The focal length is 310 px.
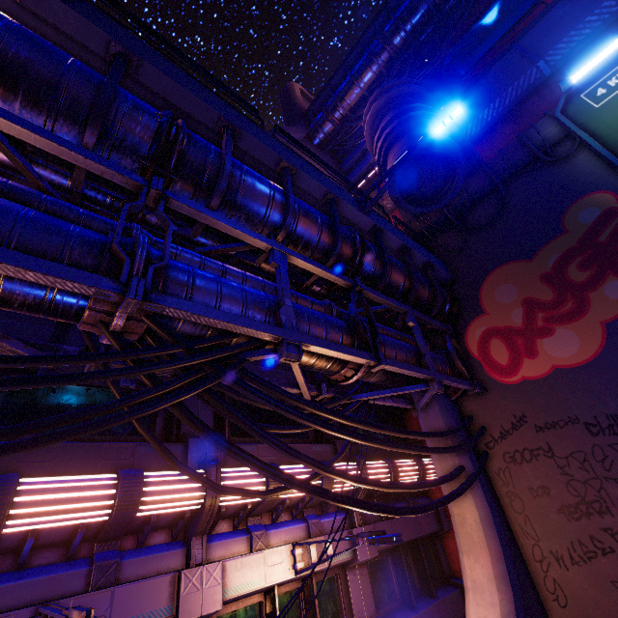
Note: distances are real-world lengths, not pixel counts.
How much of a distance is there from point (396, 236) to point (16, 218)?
896 cm

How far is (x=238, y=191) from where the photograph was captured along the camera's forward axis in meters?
6.09

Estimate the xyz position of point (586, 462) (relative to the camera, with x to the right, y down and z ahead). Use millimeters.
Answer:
(7342, 4048, 8172)

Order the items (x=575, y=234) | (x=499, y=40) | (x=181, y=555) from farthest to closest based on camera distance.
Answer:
(x=499, y=40), (x=575, y=234), (x=181, y=555)

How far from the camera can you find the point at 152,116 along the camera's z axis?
5.19m

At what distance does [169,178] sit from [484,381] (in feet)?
36.0

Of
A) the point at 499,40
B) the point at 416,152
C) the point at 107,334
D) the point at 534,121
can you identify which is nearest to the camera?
the point at 107,334

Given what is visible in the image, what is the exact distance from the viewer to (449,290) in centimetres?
1241

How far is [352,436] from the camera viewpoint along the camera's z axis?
5.90m

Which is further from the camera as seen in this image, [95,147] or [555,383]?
[555,383]

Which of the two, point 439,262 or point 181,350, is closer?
point 181,350

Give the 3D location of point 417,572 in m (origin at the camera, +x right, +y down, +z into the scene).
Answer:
(3.71, 8.98, 10.55)

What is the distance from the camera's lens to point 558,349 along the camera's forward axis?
9258 mm

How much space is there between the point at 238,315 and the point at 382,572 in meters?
10.4

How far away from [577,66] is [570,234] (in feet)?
29.3

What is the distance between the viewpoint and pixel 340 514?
376 inches

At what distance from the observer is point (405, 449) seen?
6.77 metres

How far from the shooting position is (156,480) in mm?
6125

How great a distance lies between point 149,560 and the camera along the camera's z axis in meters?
6.06

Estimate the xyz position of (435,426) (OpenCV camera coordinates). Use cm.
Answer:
(399, 369, 971)

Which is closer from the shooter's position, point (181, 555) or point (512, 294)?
point (181, 555)

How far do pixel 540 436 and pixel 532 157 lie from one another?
378 inches

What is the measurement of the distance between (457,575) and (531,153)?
617 inches
